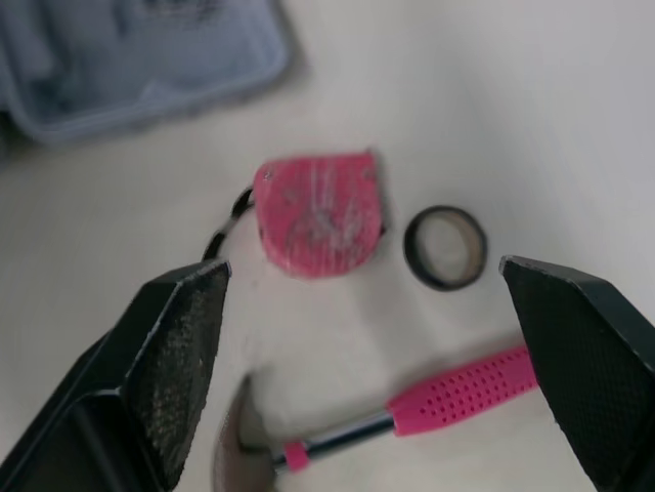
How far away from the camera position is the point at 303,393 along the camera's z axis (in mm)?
178

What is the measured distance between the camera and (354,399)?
182 millimetres

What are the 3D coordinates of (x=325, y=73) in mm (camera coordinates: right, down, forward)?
(-1, -92, 209)

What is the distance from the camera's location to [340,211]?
191 mm

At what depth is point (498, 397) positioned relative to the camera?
0.604ft

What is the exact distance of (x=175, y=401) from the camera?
0.067m

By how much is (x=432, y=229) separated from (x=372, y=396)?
8.8cm

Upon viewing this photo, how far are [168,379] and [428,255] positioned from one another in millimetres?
159

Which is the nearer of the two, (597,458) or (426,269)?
(597,458)

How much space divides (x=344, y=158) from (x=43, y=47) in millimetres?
144

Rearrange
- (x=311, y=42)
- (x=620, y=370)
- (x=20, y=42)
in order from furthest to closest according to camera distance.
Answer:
1. (x=311, y=42)
2. (x=20, y=42)
3. (x=620, y=370)

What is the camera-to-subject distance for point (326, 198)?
0.626ft

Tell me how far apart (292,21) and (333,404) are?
0.637 feet

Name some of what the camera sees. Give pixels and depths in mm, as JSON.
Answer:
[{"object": "tape measure", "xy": [318, 214], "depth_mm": 189}, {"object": "hammer", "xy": [465, 390], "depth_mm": 183}]

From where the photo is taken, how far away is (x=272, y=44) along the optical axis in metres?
0.198

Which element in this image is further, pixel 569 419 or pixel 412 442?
pixel 412 442

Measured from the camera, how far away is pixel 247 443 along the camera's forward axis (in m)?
0.169

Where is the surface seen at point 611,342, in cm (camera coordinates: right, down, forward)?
(4.5, 1.5, 6.2)
